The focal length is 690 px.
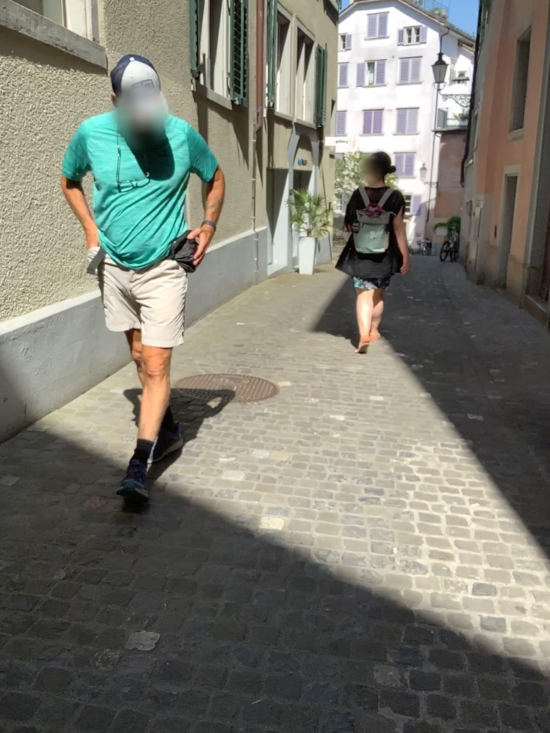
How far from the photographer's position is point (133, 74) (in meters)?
2.64

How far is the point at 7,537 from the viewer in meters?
2.54

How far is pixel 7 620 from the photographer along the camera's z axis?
2066 mm

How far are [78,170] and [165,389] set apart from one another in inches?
41.3

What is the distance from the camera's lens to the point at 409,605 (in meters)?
2.26

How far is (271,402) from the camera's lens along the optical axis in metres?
4.25

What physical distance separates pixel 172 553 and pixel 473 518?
127cm

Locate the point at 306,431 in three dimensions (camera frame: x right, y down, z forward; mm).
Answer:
(176, 358, 3786)

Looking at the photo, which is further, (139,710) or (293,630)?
(293,630)

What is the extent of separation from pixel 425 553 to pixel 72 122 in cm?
308

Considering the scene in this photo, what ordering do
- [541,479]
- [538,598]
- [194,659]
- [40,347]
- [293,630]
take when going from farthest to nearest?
[40,347], [541,479], [538,598], [293,630], [194,659]

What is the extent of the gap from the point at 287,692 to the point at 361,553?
0.80 m

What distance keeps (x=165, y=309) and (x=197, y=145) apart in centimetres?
72

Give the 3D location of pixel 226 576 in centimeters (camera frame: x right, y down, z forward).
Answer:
(-17, 72, 238)

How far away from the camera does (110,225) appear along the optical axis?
9.32ft

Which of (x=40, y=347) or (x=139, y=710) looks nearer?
(x=139, y=710)

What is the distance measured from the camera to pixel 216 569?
241cm

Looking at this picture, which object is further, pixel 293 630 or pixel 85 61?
pixel 85 61

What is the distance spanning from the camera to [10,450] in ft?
10.9

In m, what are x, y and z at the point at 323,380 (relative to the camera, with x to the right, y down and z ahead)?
(0.33, 0.09, 4.76)

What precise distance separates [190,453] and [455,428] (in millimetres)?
1541

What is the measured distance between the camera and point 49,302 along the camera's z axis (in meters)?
3.85

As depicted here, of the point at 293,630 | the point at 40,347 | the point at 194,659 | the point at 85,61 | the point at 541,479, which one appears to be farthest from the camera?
the point at 85,61
